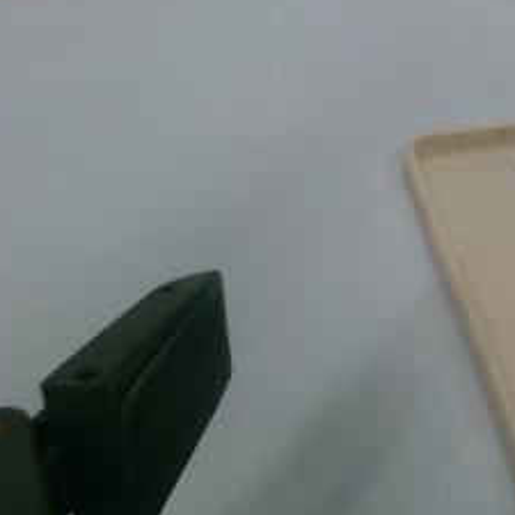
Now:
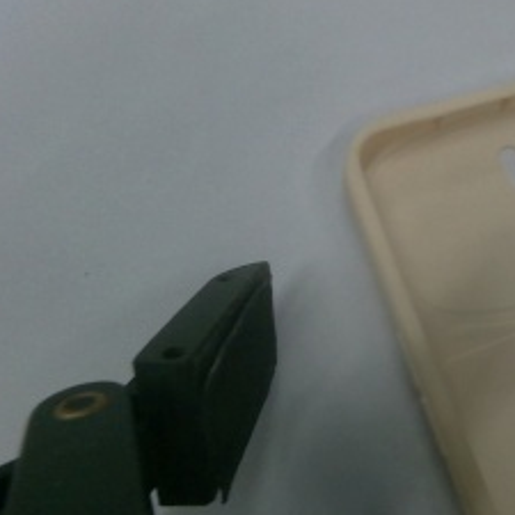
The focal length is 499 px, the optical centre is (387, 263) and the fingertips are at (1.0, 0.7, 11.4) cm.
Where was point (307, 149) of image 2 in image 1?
[384, 148]
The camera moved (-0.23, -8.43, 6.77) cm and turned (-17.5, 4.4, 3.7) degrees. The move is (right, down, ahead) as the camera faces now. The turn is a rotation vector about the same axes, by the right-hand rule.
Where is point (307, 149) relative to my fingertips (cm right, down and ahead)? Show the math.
Same point in image 1: (384, 148)
Lens distortion: small
Without the rotation = (384, 148) rotated by (17.5, -4.4, -3.7) degrees = (329, -30)
Parallax in y = -30 - 149 = -179 px
Pixels from centre = -30 - 263 = -293 px
Depth = (focal length * move down - pixels from centre * move ahead) / parallax = (499 * (-8.43) - (-293) * 6.77) / (-179) = (-4206.57 - (-1983.61)) / (-179) = -2222.96 / (-179) = 12.4 cm
Right of the camera = (x - centre x) * depth / focal length = (307 - 387) * 12.4 / 499 = -2.0 cm
Down from the camera = (y - centre y) * depth / focal length = (149 - 263) * 12.4 / 499 = -2.8 cm
Offset = (right, down, depth) - fingertips = (-2.0, -2.8, 12.4) - (1.0, 0.7, 11.4) = (-3.0, -3.5, 1.0) cm
Would closing now pinch that exact spot? no
